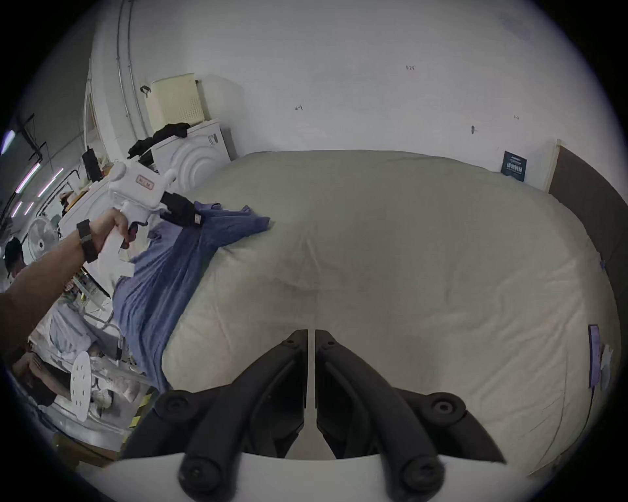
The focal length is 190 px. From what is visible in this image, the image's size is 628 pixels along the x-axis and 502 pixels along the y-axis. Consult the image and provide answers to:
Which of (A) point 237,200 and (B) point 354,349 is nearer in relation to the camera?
(B) point 354,349

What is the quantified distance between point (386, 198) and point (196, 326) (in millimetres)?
504

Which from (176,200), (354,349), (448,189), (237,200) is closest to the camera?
(354,349)

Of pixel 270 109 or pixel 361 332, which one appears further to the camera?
pixel 270 109

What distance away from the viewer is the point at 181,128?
776mm

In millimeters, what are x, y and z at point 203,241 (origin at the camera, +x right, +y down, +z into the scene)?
(-246, -23, 366)

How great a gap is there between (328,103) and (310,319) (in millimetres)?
1078

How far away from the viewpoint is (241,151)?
1268 mm

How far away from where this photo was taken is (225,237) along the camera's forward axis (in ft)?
1.272

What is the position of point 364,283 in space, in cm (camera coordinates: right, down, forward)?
(7.7, 4.9, 27.6)

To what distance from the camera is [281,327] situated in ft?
0.801

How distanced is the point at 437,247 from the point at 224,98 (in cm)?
158.8

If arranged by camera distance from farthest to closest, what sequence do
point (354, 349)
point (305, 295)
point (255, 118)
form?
point (255, 118) > point (305, 295) > point (354, 349)

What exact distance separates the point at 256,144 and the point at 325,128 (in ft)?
1.812

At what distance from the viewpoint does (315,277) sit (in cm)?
29.9

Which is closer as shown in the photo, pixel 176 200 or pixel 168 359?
pixel 168 359

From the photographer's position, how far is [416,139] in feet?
2.484

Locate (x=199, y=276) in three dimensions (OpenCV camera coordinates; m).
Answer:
(-0.242, 0.052, 0.342)

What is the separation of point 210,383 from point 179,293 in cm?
20.0

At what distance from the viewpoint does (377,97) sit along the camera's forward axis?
69.6cm

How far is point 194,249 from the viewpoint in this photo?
35.8 centimetres

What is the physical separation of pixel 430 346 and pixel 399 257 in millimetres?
157

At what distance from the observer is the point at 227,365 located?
209mm
